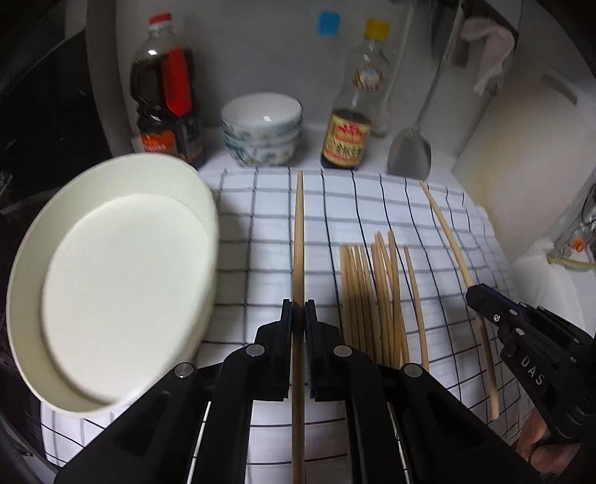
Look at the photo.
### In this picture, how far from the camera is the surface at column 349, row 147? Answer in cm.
31.5cm

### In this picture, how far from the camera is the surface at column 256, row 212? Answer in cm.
28.4cm

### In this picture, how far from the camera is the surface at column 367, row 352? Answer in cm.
20.3cm

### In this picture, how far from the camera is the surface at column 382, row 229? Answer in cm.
30.1cm

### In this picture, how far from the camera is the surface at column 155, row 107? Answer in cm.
21.9cm

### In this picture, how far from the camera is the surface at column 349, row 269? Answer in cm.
25.7cm

